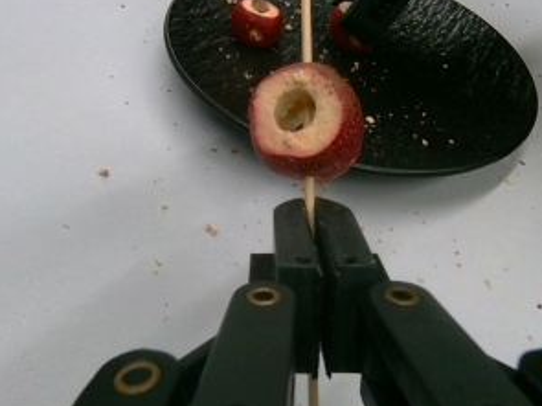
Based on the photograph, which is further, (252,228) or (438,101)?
(438,101)

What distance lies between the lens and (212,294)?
0.144 m

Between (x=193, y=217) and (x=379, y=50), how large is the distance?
166 mm

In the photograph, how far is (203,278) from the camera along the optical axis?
0.148m

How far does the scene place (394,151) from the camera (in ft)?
0.591

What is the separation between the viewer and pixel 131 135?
0.188m

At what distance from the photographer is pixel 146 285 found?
143 millimetres

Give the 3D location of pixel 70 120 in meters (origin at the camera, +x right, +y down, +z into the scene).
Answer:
(-0.095, -0.039, 0.188)

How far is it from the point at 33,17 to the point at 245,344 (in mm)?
260

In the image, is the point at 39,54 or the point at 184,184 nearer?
the point at 184,184

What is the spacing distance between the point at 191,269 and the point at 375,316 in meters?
0.098

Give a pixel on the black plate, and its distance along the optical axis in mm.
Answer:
(467, 100), 222 mm

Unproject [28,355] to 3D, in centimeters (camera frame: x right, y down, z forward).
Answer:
(-7.6, 4.8, 12.3)

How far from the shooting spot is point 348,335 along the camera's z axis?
0.244 feet

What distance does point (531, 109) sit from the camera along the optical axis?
209 millimetres

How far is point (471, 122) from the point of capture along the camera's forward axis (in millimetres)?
208

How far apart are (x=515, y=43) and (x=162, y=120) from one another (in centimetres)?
27.3

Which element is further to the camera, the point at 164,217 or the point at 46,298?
the point at 164,217
